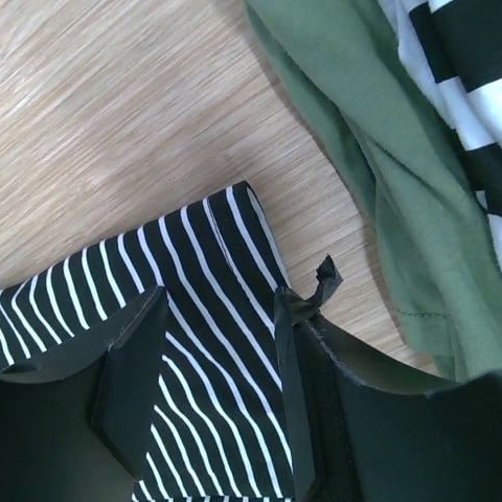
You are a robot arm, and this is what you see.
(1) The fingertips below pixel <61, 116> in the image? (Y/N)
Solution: Y.
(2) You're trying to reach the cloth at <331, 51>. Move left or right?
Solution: Right.
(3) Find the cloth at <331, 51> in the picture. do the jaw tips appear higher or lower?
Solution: Lower.
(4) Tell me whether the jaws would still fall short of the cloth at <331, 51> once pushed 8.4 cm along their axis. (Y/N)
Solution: N.
